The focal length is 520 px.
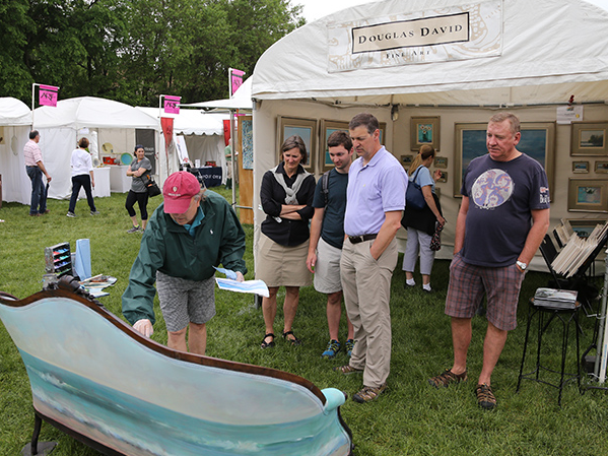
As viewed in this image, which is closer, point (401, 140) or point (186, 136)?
point (401, 140)

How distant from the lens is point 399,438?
328cm

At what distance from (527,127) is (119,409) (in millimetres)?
6082

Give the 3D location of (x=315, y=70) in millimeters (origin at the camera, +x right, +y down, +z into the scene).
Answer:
(98, -1409, 4662)

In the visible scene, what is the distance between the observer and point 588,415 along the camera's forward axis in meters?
3.50

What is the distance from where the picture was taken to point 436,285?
259 inches

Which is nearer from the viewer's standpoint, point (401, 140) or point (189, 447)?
point (189, 447)

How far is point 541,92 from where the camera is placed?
6.59 m

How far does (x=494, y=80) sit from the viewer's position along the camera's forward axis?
3.80 m

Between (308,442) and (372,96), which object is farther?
(372,96)

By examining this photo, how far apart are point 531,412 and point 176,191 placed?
9.10ft

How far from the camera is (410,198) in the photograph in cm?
615

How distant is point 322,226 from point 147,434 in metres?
2.39

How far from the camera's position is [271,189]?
177 inches

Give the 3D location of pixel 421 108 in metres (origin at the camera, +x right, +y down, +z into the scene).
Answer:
(1.68, -1.71, 7.45)

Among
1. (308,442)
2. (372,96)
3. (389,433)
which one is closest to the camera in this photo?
(308,442)

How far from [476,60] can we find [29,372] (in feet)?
11.9

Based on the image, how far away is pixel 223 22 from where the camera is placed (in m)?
29.5

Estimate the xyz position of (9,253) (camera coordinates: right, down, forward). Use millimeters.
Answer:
(-4751, 410, 8231)

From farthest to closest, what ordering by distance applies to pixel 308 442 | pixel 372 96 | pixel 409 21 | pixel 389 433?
pixel 372 96 → pixel 409 21 → pixel 389 433 → pixel 308 442

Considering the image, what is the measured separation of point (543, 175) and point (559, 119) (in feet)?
10.2

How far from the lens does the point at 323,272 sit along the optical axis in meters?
4.32

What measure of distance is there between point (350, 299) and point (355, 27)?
2.25 m
